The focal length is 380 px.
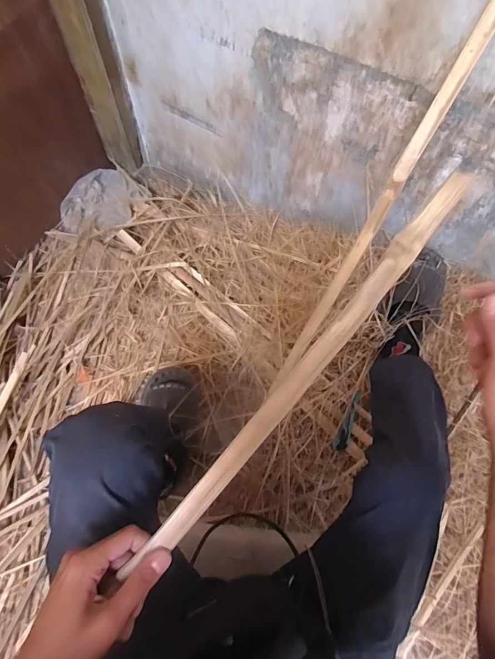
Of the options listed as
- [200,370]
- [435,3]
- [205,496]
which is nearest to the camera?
[205,496]

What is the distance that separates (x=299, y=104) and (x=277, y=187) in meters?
0.242

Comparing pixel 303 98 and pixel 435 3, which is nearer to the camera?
pixel 435 3

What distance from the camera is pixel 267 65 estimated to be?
75.1 cm

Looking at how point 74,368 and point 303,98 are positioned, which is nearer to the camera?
point 303,98

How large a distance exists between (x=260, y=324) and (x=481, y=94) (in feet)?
1.948

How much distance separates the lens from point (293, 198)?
100.9 centimetres

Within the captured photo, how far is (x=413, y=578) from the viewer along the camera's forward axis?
1.472 ft

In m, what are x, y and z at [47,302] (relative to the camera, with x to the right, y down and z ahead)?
(-0.545, -0.074, 1.045)

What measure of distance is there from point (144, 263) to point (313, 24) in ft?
2.074

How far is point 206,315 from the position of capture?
0.988m

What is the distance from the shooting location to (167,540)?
0.357 metres

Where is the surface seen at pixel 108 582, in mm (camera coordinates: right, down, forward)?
(-130, 236, 358)

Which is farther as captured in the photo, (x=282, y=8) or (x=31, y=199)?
(x=31, y=199)

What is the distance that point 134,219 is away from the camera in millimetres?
1134

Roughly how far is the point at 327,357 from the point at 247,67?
2.286 feet

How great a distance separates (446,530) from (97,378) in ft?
2.845

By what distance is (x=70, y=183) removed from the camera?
111.3 cm

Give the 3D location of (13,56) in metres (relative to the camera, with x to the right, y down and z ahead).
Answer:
(-0.489, -0.570, 0.799)

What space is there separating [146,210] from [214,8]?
546 millimetres

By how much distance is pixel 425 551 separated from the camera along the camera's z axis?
1.478ft

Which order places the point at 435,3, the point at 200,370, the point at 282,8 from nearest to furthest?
1. the point at 435,3
2. the point at 282,8
3. the point at 200,370

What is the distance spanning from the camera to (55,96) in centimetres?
94.2
